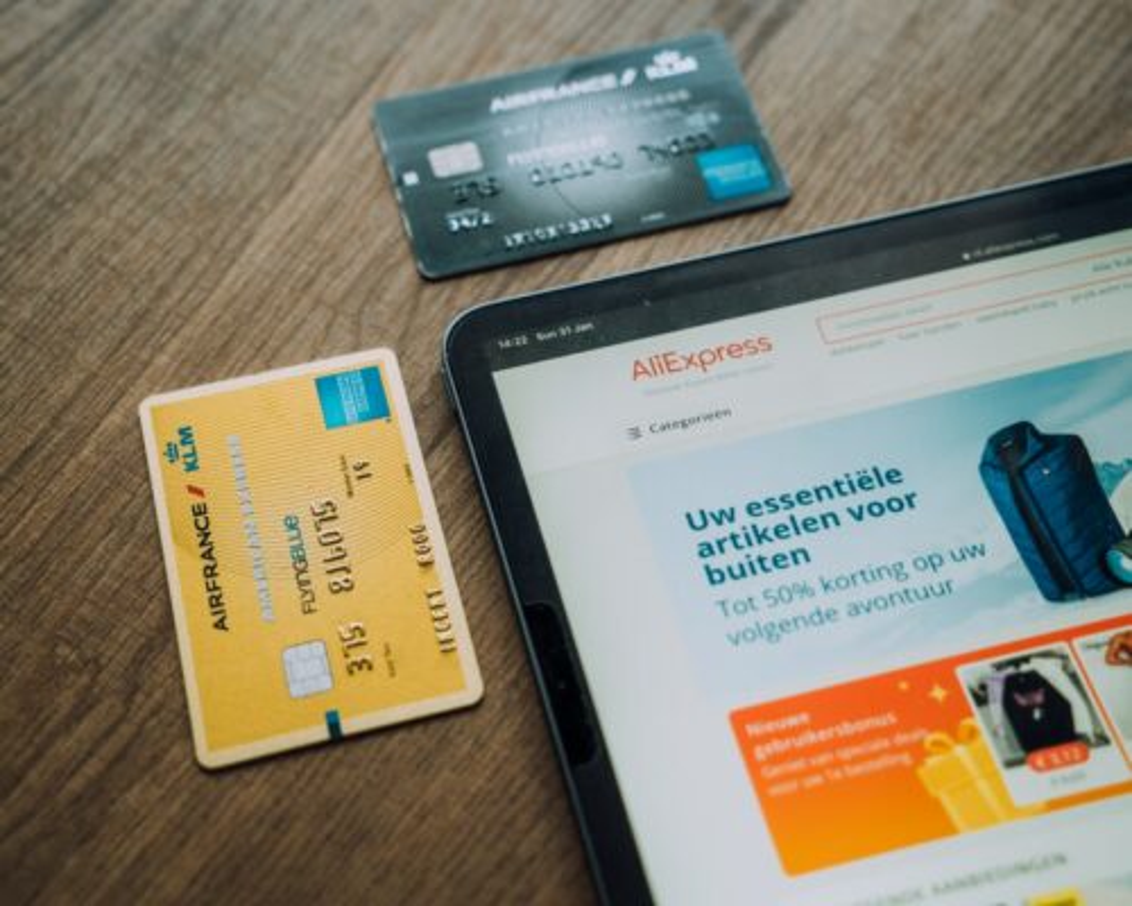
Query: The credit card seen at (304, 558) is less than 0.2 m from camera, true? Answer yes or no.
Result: no
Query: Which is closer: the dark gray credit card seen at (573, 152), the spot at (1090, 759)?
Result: The nearer one is the spot at (1090, 759).
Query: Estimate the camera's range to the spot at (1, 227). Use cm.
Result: I'd say 34.2 cm.
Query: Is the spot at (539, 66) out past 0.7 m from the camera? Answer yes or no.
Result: no
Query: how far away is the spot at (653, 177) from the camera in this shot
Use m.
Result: The camera is 0.352 m from the spot at (653, 177).
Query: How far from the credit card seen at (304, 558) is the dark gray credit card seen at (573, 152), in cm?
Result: I get 11.6 cm.
